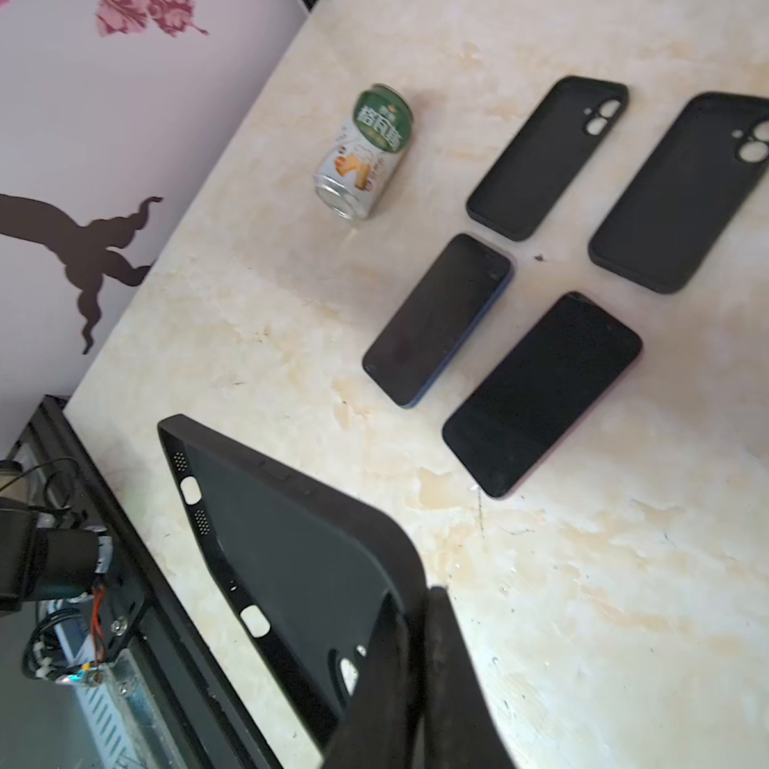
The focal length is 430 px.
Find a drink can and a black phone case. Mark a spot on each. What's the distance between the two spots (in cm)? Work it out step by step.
Drink can: pixel (353, 174), depth ≈ 41.1 cm
Black phone case: pixel (541, 161), depth ≈ 37.9 cm
Difference across the image ≈ 17.0 cm
Depth difference = 41.1 − 37.9 = 3.2 cm
Straight-line distance = √(difference across the image² + depth difference²) = √(17.0² + 3.2²) = 17.3 cm
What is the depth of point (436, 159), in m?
0.445
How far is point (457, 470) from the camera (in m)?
0.327
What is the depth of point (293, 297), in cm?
47.1
